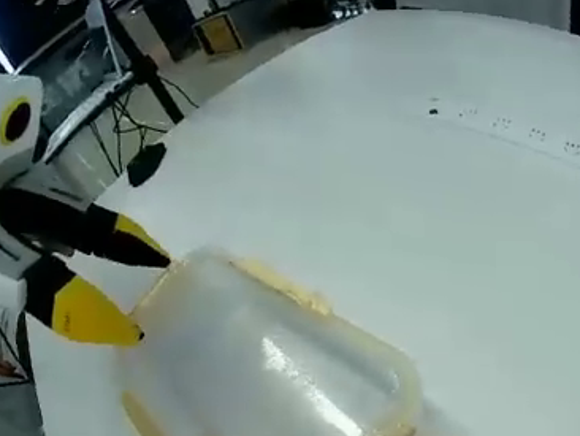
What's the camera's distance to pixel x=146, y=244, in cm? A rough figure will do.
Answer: 21cm
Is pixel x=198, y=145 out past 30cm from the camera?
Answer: Yes
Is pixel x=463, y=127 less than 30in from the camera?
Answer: Yes
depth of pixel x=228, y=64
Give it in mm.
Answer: 3643mm
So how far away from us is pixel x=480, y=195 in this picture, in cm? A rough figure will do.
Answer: 26cm
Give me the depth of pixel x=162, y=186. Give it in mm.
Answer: 484mm
